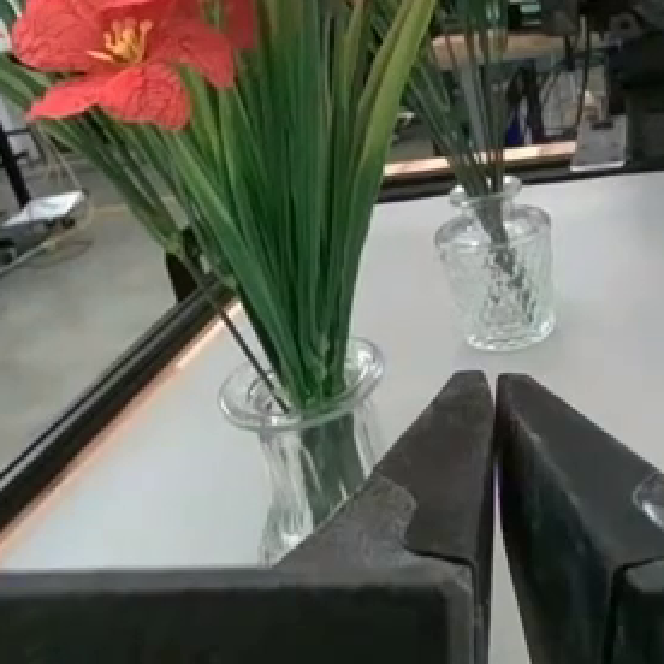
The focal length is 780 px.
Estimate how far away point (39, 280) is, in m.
3.589
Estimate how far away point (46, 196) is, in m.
4.412
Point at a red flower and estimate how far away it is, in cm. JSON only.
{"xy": [126, 51], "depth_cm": 13.4}
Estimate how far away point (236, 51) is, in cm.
15.8
